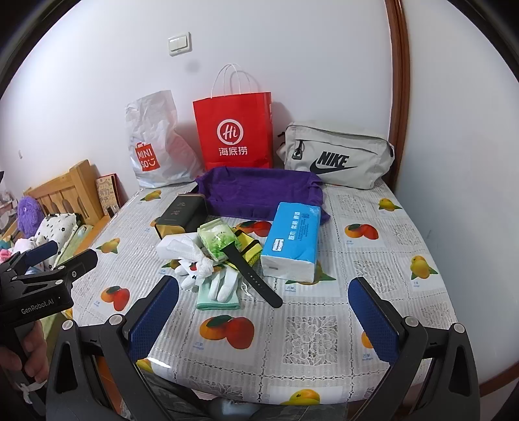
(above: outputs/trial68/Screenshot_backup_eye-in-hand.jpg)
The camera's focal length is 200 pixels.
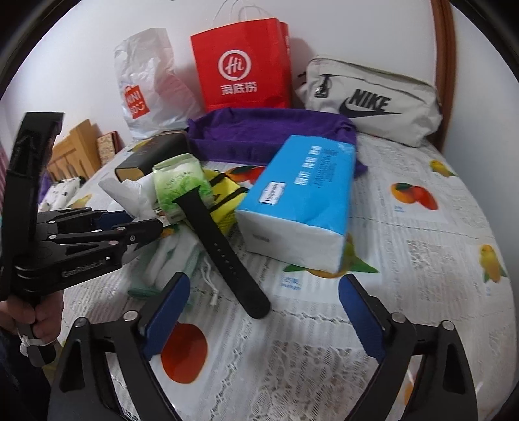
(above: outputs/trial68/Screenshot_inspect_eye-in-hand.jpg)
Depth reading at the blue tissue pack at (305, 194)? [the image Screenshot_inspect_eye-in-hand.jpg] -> 0.154 m
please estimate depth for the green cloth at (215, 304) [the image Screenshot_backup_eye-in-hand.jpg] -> 0.289 m
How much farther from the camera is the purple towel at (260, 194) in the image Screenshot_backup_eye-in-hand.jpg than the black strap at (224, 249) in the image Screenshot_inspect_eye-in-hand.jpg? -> 0.383 m
